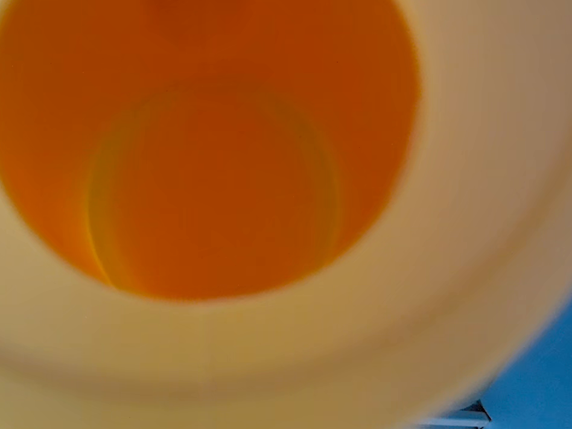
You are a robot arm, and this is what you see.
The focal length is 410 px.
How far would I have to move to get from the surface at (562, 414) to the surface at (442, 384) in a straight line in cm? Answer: About 48.5 centimeters.
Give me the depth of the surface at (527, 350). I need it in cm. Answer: About 48.3 centimeters.
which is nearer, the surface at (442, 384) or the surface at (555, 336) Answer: The surface at (442, 384).
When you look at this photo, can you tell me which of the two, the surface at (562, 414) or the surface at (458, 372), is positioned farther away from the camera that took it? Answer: The surface at (562, 414).
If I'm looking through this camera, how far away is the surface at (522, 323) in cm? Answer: About 7.9 centimeters.
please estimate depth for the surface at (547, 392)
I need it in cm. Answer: About 47.2 centimeters.
